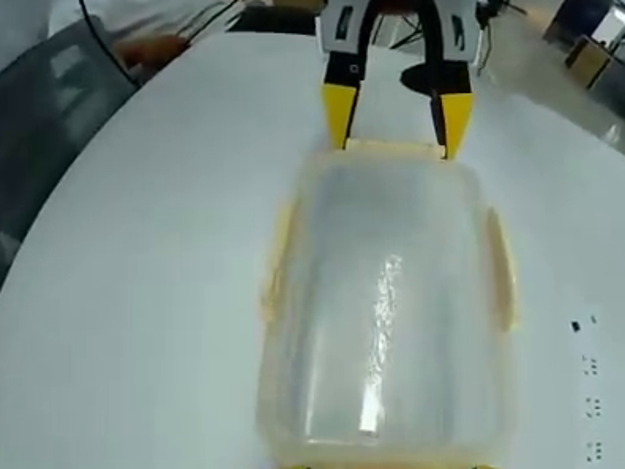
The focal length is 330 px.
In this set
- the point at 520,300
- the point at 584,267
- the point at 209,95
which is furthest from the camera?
the point at 209,95

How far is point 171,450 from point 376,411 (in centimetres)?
14.0

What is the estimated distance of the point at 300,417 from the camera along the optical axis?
15.6cm

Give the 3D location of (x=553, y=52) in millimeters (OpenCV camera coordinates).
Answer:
(3436, -3199, 3693)

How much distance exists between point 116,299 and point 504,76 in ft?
10.554

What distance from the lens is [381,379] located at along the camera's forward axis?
16.3cm

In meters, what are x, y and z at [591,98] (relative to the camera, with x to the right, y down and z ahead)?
(3.222, -1.985, 2.833)

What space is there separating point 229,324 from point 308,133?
22.4 cm

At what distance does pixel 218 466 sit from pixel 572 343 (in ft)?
1.036

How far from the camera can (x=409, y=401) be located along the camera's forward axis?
153 mm

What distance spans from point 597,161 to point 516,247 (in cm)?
38.2

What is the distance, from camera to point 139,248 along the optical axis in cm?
26.2

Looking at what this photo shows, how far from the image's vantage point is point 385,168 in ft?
0.693

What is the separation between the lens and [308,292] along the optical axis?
0.205 meters

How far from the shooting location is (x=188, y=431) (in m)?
0.180

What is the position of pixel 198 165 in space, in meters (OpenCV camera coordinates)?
(-0.118, -0.074, 0.322)

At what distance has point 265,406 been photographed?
19.3 centimetres

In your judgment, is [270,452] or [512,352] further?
[512,352]

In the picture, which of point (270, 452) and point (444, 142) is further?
point (444, 142)

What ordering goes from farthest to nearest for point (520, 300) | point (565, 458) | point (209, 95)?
point (209, 95)
point (520, 300)
point (565, 458)

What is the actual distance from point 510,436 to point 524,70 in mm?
3770

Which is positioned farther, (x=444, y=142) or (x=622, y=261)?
(x=622, y=261)

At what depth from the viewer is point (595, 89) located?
2.858m
